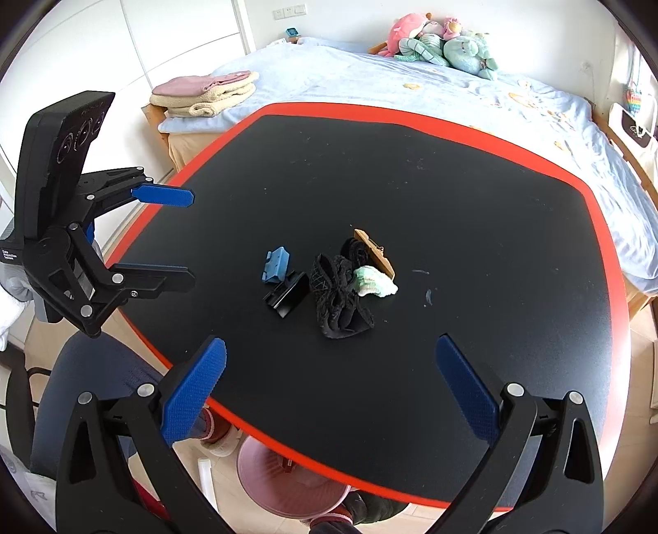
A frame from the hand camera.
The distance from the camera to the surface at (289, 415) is 16.3 cm.
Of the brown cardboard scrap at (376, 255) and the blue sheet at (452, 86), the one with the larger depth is the blue sheet.
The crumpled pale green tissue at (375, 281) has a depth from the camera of 19.8 cm.
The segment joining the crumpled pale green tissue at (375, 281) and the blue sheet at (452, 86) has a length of 88.5 cm.
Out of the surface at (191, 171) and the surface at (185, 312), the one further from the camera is the surface at (191, 171).
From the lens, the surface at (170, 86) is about 60.2 cm away.
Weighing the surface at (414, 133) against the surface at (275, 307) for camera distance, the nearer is the surface at (275, 307).
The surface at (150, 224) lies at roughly 30.7 cm from the camera.
